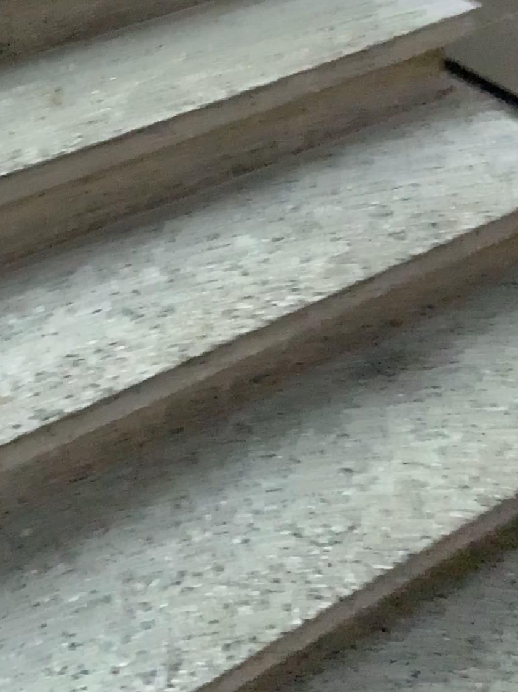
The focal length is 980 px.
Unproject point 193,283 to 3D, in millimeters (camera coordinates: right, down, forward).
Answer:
(-89, -86, 1345)

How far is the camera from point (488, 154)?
1544 millimetres

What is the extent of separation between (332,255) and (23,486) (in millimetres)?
517

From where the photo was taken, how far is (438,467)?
4.17ft

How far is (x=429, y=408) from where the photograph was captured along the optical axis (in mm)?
1354

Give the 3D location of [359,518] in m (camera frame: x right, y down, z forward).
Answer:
(0.12, 0.21, 1.22)

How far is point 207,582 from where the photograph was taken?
3.85 feet

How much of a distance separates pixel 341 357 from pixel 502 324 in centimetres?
25

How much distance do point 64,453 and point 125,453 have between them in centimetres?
9

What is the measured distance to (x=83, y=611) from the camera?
1.16 m

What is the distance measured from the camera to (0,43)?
5.03 feet

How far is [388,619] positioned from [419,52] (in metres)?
0.89

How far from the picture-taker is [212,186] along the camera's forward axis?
1525 millimetres

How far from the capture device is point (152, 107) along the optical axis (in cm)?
140

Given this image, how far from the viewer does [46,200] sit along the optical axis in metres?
1.38

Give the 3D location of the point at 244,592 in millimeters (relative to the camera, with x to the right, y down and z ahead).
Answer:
(-17, 285, 1163)
